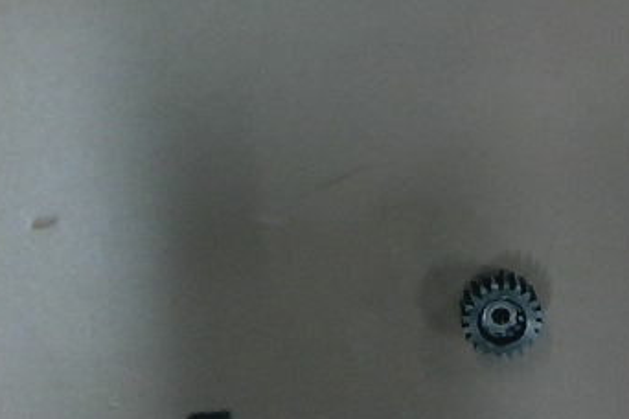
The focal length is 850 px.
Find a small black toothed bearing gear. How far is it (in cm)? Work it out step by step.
Position in the image: (501, 309)
Edge pixels: (501, 271), (501, 355)
Apparent size = 355 - 271 = 84 px
Real size ≈ 2.4 cm
Distance = focal length * real size / apparent size = 850 * 2.4 / 84 = 24.3 cm
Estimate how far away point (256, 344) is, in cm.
23.8
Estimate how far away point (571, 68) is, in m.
0.23
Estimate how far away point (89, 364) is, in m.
0.24
